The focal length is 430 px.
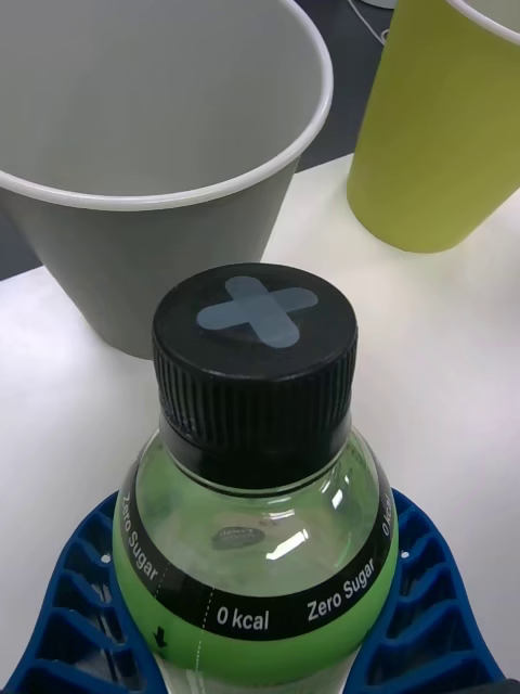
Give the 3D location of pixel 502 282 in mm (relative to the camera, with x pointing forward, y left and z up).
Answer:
(475, -273, 75)

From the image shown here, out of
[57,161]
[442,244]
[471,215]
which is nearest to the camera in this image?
[57,161]

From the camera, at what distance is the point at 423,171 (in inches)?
14.90

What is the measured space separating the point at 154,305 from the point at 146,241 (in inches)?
3.06

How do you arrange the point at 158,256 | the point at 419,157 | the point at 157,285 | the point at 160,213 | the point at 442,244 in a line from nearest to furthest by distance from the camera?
the point at 160,213
the point at 158,256
the point at 157,285
the point at 419,157
the point at 442,244

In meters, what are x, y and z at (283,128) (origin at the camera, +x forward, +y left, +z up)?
(0.282, -0.016, 0.147)

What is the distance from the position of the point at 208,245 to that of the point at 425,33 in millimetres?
232

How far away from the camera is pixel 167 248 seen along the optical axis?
0.700 feet

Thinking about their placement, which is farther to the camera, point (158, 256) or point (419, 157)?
point (419, 157)

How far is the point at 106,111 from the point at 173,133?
5.4 centimetres

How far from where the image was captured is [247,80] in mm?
297

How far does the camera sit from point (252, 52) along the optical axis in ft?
0.92

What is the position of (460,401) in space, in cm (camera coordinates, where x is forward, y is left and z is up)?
(40.8, -19.5, -5.1)

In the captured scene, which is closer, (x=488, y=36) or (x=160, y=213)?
(x=160, y=213)

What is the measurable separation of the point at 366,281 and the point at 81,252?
0.31 m

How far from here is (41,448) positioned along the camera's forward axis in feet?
1.12

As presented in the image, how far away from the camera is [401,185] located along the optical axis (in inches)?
15.92

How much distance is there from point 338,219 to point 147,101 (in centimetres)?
23.7

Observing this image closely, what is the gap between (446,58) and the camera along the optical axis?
0.29 meters

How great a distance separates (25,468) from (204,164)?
29.4 centimetres

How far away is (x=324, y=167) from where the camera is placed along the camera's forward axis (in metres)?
0.51

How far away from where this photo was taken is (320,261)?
17.84 inches

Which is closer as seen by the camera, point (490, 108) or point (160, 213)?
point (160, 213)
